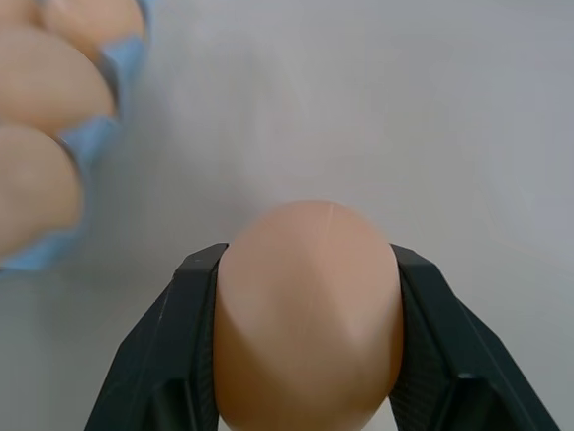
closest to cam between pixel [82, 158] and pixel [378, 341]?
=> Pixel [378, 341]
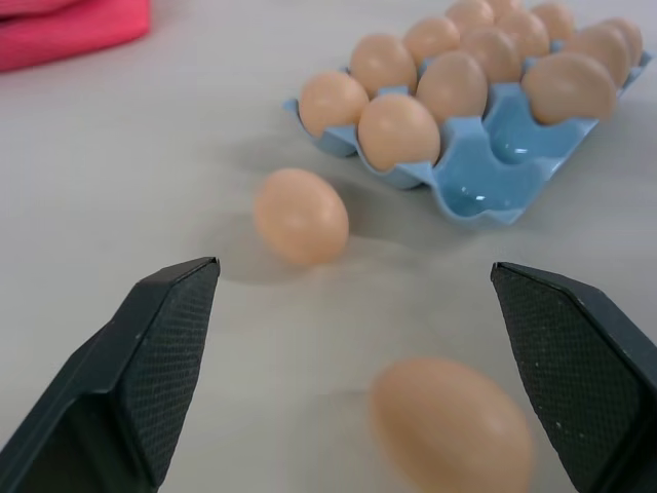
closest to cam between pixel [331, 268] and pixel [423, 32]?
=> Pixel [331, 268]
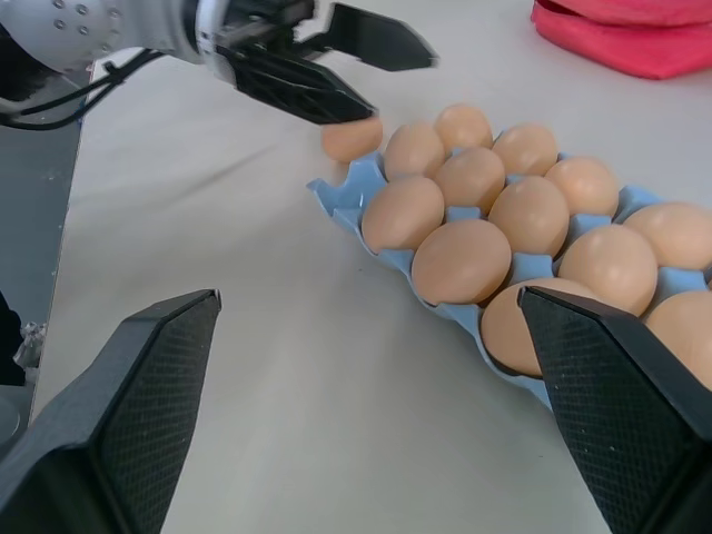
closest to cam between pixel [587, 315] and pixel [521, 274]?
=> Pixel [587, 315]
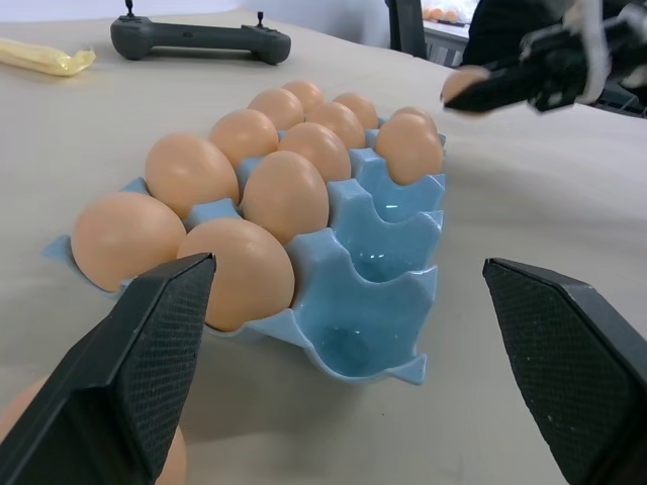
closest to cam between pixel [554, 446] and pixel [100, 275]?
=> Pixel [554, 446]
